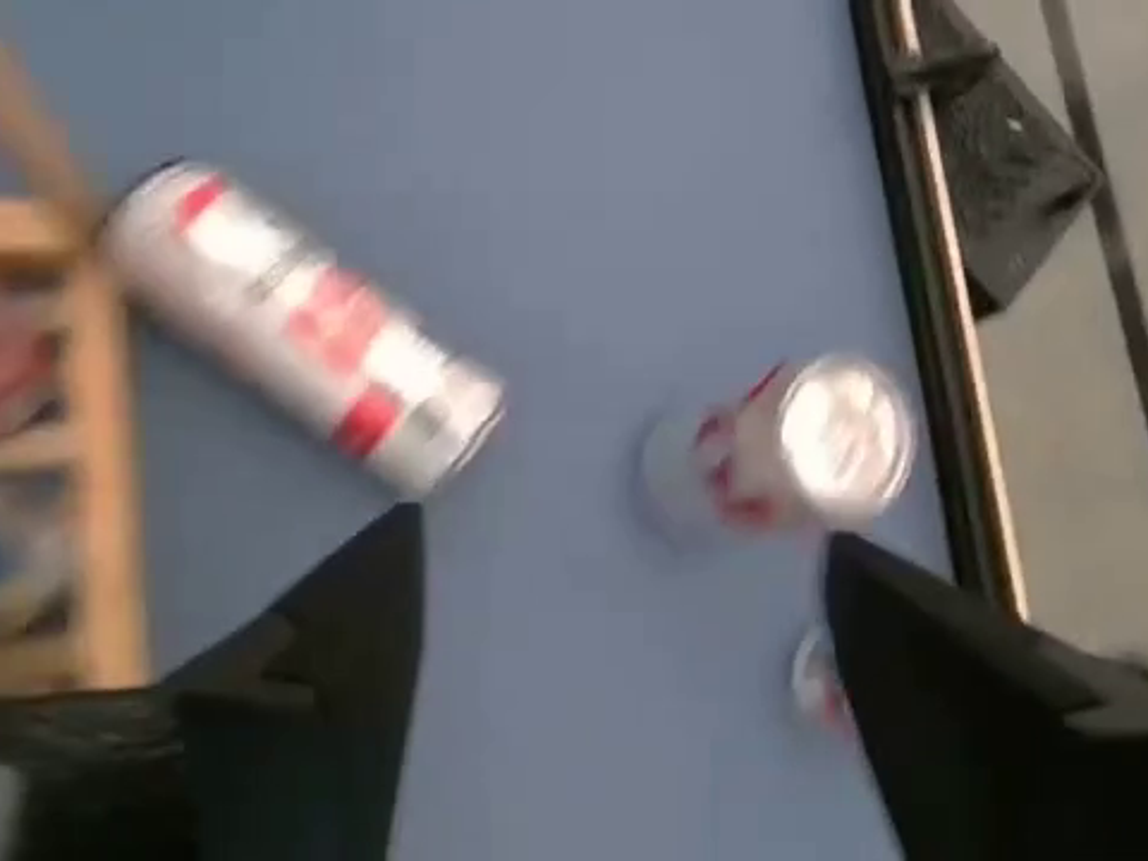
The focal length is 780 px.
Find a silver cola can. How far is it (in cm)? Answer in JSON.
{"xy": [228, 271], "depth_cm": 28.3}
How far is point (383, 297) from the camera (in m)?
0.357
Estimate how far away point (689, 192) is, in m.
0.413
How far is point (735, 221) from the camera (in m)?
0.417
